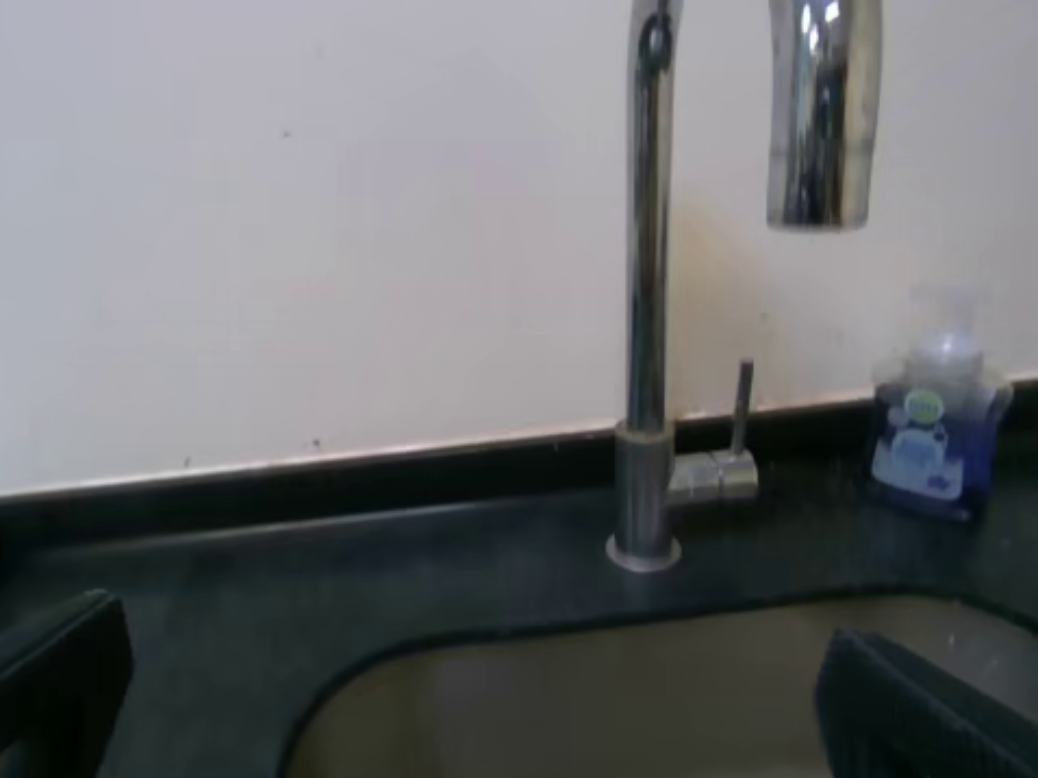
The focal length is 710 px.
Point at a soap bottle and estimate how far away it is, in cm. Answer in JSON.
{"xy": [941, 394], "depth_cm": 45.4}
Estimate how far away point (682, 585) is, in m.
0.440
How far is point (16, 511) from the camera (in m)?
0.519
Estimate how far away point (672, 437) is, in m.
0.430
